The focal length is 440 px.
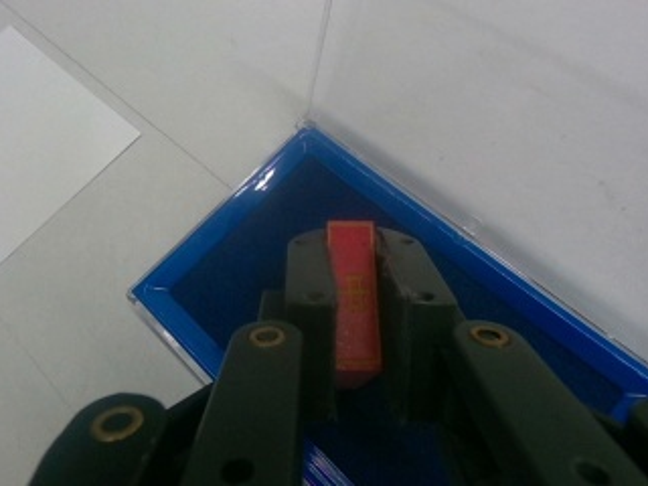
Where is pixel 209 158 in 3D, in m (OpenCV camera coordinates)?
(-0.045, -0.033, 0.173)

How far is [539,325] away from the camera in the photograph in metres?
0.126

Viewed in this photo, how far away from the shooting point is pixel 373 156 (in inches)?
6.61

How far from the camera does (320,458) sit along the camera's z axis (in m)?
0.117

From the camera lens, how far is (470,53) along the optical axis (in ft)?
0.598

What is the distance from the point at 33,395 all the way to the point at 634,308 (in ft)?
0.649

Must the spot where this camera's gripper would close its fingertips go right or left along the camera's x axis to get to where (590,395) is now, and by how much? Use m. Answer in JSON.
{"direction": "right", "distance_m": 0.066}

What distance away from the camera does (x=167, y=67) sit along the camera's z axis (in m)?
0.193

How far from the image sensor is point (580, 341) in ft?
0.400

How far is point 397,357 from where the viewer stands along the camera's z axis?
0.080 metres

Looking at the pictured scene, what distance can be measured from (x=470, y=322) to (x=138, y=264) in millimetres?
125

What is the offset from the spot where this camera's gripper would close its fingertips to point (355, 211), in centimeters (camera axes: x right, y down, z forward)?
(0.5, -1.7, 3.1)

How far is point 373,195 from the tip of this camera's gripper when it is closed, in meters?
0.040

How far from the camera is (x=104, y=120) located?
7.27 inches

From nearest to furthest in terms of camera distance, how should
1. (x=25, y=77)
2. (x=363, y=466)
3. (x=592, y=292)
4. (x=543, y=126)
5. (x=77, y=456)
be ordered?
(x=77, y=456)
(x=363, y=466)
(x=592, y=292)
(x=543, y=126)
(x=25, y=77)

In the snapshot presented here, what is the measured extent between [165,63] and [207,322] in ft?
0.415

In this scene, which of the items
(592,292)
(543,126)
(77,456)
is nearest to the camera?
(77,456)

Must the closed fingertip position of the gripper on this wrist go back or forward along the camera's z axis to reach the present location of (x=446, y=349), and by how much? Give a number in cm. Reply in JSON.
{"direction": "back", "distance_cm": 3.9}

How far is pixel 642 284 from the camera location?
0.470ft

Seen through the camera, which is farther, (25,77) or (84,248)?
(25,77)

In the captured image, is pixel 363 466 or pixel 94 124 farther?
pixel 94 124

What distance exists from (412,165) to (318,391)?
108 millimetres

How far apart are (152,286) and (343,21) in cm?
14.1

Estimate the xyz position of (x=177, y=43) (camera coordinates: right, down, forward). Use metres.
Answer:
(-0.067, -0.091, 0.198)

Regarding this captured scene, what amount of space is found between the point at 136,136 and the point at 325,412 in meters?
0.148

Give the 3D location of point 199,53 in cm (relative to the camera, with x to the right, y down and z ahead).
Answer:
(-5.6, -8.5, 19.5)
